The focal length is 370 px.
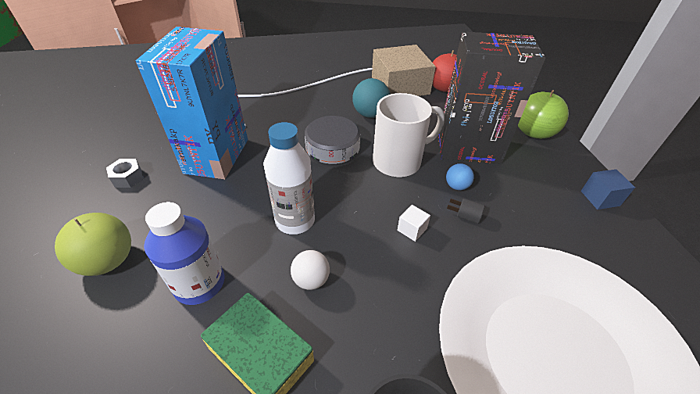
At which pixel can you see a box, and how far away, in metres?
[196, 99], 0.443 metres

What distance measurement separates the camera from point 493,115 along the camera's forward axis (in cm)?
51.2

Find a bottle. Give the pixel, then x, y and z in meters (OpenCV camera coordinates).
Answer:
(289, 180), at (-0.066, -0.018, 0.404)

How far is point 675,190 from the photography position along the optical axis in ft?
5.930

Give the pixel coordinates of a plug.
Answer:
[468, 209]

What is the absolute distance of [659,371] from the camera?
352 mm

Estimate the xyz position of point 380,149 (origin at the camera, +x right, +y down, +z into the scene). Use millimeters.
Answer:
(44, -67, 529)

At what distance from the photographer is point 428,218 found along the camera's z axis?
1.515 feet

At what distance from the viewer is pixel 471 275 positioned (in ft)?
1.348

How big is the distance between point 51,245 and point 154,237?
217mm

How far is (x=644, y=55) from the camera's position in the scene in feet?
4.335

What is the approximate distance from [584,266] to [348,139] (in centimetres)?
33.9

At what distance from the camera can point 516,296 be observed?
41.3cm

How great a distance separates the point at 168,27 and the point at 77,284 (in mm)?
2018

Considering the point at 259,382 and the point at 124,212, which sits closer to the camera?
the point at 259,382

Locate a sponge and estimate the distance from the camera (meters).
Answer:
(258, 347), 0.342 meters

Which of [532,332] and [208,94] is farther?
[208,94]

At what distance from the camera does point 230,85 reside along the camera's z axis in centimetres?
51.6

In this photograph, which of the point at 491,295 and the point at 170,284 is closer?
the point at 170,284

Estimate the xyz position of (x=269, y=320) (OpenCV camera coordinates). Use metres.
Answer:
(-0.078, 0.119, 0.360)

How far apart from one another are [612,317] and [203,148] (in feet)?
1.711
